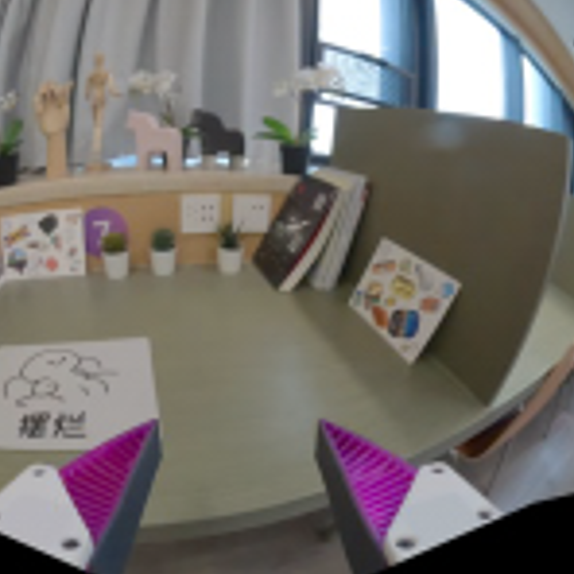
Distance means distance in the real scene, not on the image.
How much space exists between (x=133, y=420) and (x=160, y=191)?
0.511 metres

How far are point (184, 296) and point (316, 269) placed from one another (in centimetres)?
28.3

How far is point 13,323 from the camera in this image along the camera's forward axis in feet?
1.476

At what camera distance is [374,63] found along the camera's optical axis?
131.2 centimetres

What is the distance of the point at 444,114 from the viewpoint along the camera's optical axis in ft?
1.509

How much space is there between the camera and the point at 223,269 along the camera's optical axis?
0.752 metres

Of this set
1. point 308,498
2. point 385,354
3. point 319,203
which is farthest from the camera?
point 319,203

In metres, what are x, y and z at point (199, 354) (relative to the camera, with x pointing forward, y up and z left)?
(0.475, -0.099, 0.125)

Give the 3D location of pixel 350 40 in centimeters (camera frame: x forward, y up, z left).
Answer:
(121.2, 110.4, -34.1)

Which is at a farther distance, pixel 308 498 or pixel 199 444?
pixel 199 444

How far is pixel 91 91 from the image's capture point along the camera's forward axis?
2.160 ft

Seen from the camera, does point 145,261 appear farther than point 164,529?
Yes

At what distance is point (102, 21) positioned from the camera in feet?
2.300

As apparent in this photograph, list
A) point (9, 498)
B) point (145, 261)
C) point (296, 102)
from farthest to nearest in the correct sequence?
point (296, 102)
point (145, 261)
point (9, 498)

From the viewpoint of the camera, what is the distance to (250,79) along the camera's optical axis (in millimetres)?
959

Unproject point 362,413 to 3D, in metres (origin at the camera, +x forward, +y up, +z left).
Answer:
(0.406, -0.158, -0.101)

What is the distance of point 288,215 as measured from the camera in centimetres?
75.8

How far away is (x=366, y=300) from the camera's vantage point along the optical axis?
2.103 ft

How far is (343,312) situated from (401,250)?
0.532 ft

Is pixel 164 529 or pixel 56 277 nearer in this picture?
pixel 164 529

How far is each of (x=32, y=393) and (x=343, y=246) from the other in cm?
61.9

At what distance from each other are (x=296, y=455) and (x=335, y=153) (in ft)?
2.181

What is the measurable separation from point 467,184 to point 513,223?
0.337 feet
